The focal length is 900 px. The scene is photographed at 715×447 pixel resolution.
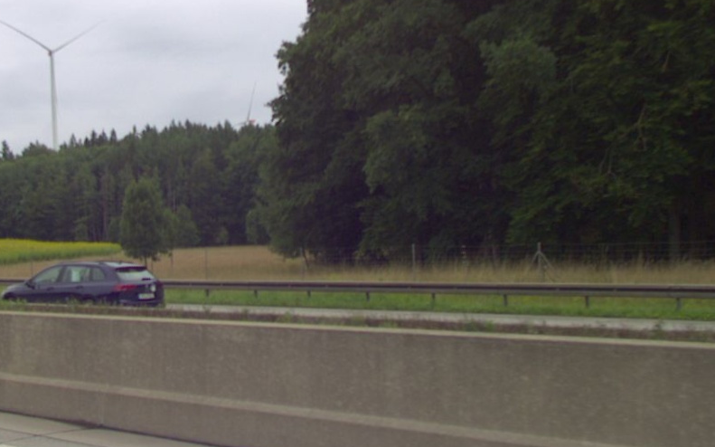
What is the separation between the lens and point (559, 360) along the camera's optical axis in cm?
603

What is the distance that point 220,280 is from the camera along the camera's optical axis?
17.6 meters

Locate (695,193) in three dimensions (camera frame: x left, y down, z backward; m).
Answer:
(-15.95, -1.37, -48.88)

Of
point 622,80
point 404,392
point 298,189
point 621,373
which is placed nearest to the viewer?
point 621,373

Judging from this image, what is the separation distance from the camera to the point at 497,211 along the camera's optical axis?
51.7 m

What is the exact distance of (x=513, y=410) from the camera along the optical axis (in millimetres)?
6103

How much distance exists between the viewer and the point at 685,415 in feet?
18.6

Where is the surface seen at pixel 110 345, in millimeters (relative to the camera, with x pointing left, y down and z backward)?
(2222, 1072, -7921)

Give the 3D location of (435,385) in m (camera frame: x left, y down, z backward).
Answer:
(-0.50, 1.07, -6.39)

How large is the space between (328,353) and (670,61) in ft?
133

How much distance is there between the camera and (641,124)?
45.2 meters

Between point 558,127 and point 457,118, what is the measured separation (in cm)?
709

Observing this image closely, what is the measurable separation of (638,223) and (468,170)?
28.4ft

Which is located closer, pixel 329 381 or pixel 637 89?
pixel 329 381

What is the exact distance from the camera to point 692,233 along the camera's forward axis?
2031 inches

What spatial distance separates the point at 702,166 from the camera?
4478cm

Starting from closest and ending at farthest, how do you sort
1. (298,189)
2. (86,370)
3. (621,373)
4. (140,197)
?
1. (621,373)
2. (86,370)
3. (298,189)
4. (140,197)

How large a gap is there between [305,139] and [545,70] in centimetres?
2838

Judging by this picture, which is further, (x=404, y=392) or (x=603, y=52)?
(x=603, y=52)

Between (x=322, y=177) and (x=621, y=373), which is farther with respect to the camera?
(x=322, y=177)

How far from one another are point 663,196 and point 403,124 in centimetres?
1184

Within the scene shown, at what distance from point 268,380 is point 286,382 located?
0.44 feet

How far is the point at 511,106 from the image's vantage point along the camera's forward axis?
48018 mm
